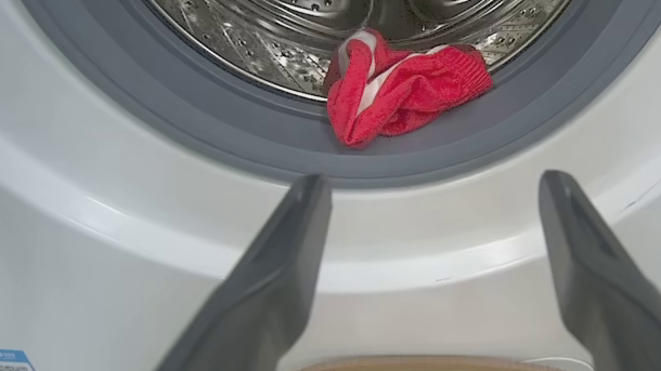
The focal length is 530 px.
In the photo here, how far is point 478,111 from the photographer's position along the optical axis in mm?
322

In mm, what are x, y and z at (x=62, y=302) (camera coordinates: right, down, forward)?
(-180, 80, 405)

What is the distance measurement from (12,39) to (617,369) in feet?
1.032

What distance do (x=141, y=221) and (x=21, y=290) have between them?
10.2cm

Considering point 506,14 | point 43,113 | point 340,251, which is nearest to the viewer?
point 43,113

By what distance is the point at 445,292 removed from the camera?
0.381m

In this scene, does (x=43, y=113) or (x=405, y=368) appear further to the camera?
(x=405, y=368)

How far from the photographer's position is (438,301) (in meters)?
0.389

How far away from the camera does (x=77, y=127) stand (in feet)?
1.065

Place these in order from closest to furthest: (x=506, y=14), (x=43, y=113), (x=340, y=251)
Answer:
(x=43, y=113) → (x=340, y=251) → (x=506, y=14)

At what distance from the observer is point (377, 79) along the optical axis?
0.343m

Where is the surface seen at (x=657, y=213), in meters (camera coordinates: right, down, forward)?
(0.216, 0.021, 0.319)

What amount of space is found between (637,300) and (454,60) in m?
0.289

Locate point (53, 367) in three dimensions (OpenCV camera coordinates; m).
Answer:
(-0.212, 0.142, 0.465)

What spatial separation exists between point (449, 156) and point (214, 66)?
0.541 ft

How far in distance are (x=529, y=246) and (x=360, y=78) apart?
166 mm

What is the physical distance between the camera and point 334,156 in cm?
33.7

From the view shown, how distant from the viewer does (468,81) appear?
33.2 cm

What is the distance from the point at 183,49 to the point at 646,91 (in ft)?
0.941

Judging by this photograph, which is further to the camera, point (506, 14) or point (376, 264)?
point (506, 14)

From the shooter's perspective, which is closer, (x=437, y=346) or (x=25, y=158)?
(x=25, y=158)

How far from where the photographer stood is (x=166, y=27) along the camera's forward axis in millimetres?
355

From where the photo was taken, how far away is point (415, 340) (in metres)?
0.426
